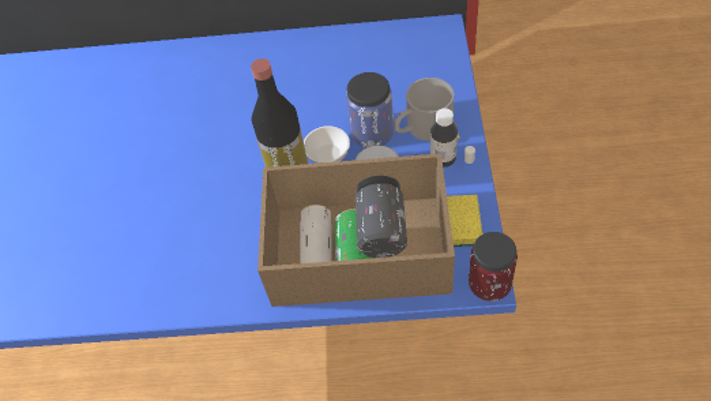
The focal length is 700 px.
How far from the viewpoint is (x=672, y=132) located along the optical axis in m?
2.412

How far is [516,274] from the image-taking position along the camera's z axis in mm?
2148

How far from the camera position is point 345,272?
108.2 cm

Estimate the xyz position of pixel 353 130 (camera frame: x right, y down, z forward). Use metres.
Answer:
(-0.004, -0.132, 1.323)

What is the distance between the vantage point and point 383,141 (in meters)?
1.331

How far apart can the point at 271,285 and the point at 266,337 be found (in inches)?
40.74

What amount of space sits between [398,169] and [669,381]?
3.953ft

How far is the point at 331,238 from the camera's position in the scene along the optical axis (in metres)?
1.232

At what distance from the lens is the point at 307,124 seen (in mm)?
1395

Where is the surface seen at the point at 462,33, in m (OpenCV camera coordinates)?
(0.231, -0.360, 1.510)

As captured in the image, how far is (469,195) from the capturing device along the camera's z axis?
123.0 cm

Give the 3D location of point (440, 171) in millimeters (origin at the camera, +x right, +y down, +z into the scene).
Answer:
(140, -48, 1150)

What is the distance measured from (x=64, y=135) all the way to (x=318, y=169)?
23.23 inches

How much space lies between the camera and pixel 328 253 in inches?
46.03

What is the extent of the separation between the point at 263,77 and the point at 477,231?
43.7cm

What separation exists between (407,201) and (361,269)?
230 millimetres

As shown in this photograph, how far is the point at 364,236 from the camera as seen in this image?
42.31 inches
